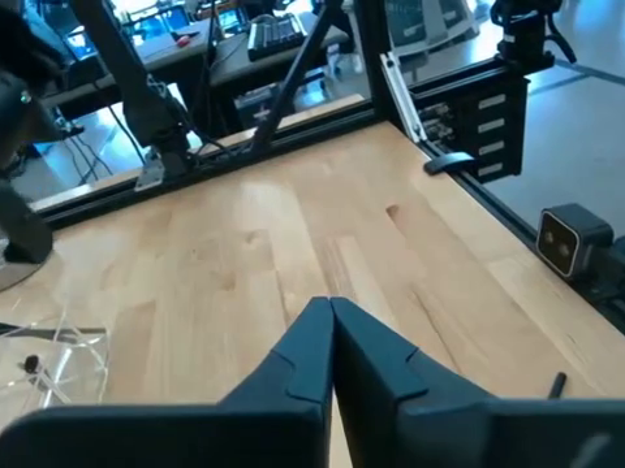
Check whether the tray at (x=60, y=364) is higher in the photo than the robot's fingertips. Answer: no
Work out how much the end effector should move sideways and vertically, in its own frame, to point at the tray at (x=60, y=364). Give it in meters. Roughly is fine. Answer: left 0.24 meters, down 0.22 meters
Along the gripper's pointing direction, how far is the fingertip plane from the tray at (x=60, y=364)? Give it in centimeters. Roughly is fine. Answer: 27 centimeters
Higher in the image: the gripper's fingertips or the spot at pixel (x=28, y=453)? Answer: the gripper's fingertips
